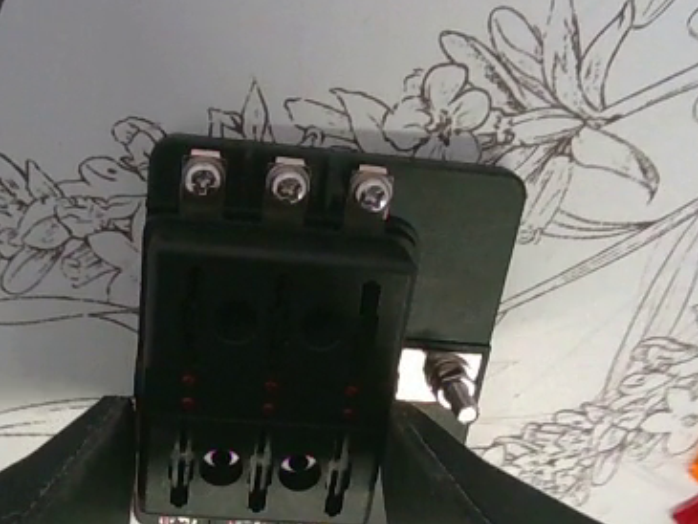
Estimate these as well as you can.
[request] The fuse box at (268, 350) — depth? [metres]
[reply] 0.132 metres
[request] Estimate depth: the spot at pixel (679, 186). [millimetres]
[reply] 164 millimetres
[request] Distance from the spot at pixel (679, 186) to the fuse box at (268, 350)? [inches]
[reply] 3.7 inches
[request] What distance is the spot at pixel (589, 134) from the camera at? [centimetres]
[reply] 15.6 centimetres
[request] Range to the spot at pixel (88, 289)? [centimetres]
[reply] 14.3 centimetres
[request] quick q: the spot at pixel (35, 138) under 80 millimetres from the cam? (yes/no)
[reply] No
